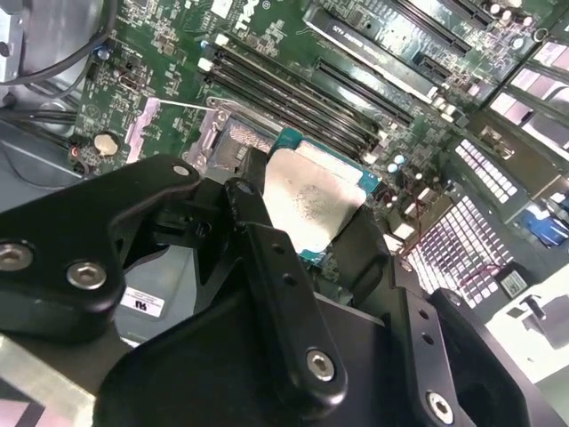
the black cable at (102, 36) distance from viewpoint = 24.3 centimeters
